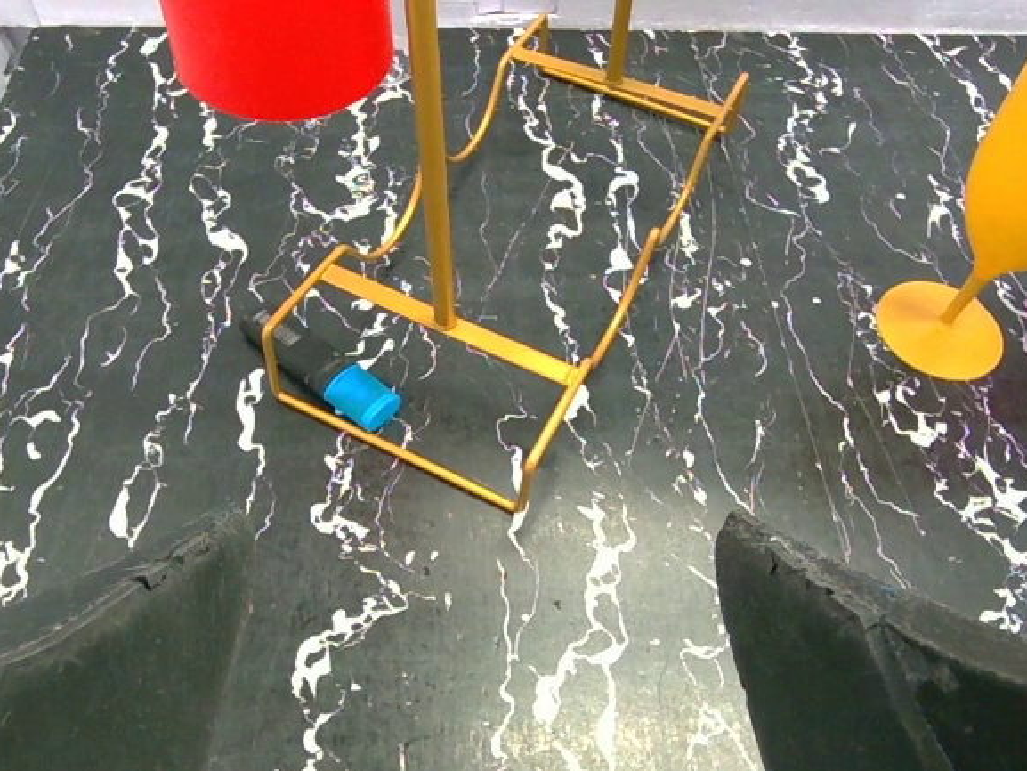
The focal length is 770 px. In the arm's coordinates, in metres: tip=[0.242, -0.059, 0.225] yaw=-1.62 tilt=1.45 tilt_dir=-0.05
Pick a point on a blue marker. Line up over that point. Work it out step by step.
Blue marker: pixel (317, 365)
Spot straight below the gripper: (469, 744)
Error right in the image ~ -0.085 m
Error up in the image ~ 0.186 m
Image right, in the arm's axes = (cos(yaw), sin(yaw)) = (cos(-1.62), sin(-1.62)) = (-0.049, -0.999)
Image up, in the arm's axes = (-sin(yaw), cos(yaw)) = (0.999, -0.049)
Move = error right * image right + error up * image up = -0.085 * (-0.049, -0.999) + 0.186 * (0.999, -0.049) = (0.190, 0.076) m
Goal = tip + move = (0.242, -0.059) + (0.190, 0.076) = (0.432, 0.017) m
Distance to move = sqrt(0.190**2 + 0.076**2) = 0.205 m
Lined up before moving (within 0.02 m)? 0.205 >= 0.02, so no
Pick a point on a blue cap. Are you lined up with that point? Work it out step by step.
Blue cap: pixel (360, 396)
Spot straight below the gripper: (469, 744)
Error right in the image ~ -0.060 m
Error up in the image ~ 0.167 m
Image right, in the arm's axes = (cos(yaw), sin(yaw)) = (cos(-1.62), sin(-1.62)) = (-0.049, -0.999)
Image up, in the arm's axes = (-sin(yaw), cos(yaw)) = (0.999, -0.049)
Move = error right * image right + error up * image up = -0.060 * (-0.049, -0.999) + 0.167 * (0.999, -0.049) = (0.170, 0.052) m
Goal = tip + move = (0.242, -0.059) + (0.170, 0.052) = (0.412, -0.007) m
Distance to move = sqrt(0.170**2 + 0.052**2) = 0.178 m
Lined up (within 0.02 m)? 0.178 >= 0.02, so no
